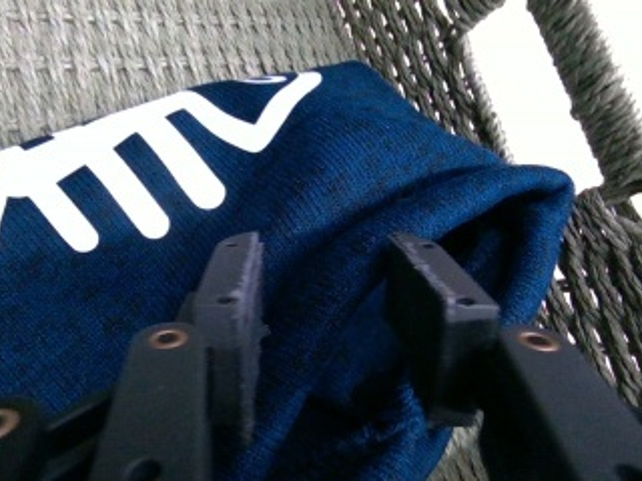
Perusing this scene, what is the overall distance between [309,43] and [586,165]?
24.9cm

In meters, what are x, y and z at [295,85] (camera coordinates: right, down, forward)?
(-0.009, -0.055, 0.153)

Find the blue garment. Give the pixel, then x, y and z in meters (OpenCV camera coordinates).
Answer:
[111,201], at (-0.055, -0.010, 0.110)

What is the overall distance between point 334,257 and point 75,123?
0.140 metres

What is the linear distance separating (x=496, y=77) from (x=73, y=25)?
28.3cm

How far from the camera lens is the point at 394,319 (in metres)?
0.096

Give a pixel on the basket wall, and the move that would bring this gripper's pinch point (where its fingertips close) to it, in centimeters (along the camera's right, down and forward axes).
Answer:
[602,231], offset (10.1, -1.1, 5.1)

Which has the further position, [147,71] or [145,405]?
[147,71]

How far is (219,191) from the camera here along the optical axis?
122 mm

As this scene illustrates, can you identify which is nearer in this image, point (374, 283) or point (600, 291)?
point (374, 283)

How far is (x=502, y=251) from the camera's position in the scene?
12.5cm

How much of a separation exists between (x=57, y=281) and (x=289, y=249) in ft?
0.179

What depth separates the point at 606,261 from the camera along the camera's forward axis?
0.548 feet

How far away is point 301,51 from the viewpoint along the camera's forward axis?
243 millimetres

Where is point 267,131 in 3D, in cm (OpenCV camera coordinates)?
(-1.7, -3.4, 13.4)

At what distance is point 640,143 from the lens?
0.490 ft

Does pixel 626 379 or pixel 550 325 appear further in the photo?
pixel 550 325

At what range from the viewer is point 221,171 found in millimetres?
125

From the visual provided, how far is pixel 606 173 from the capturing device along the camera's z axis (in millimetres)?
159
